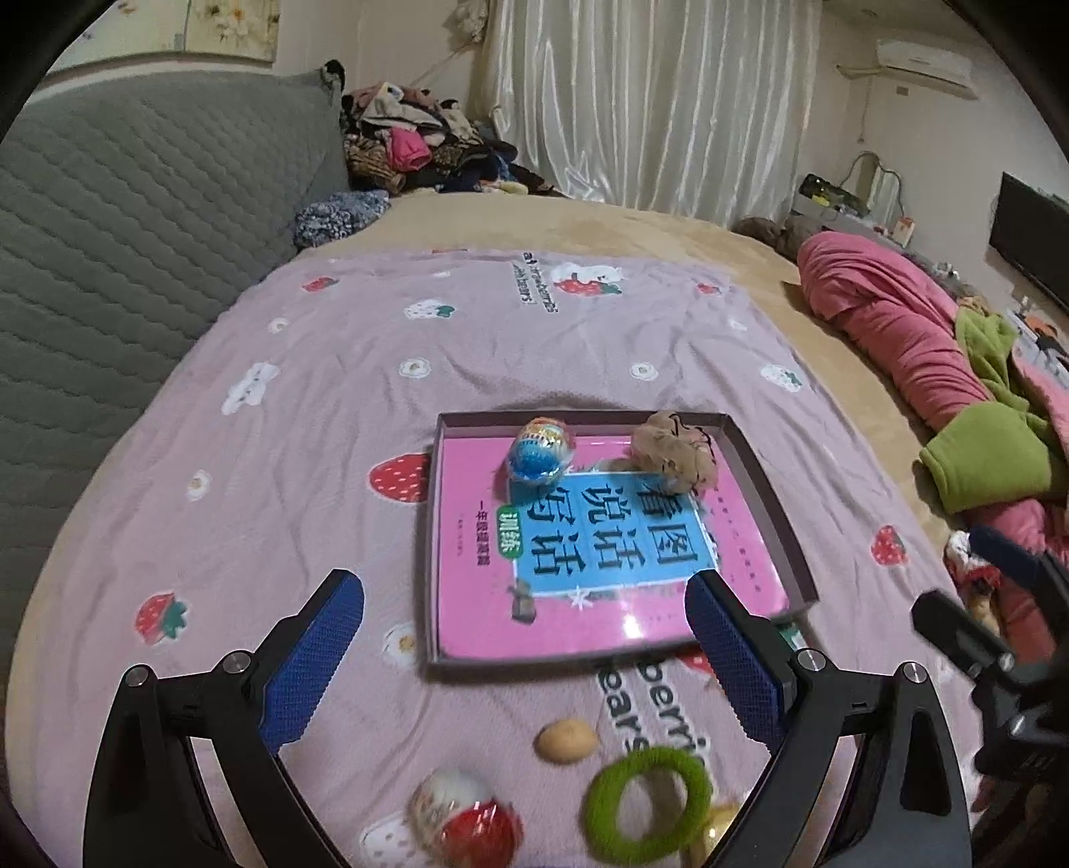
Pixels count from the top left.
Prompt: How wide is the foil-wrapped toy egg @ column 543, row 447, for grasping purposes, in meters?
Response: Somewhere near 0.05 meters.

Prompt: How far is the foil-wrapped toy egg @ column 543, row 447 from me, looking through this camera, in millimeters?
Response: 334 millimeters from the camera.

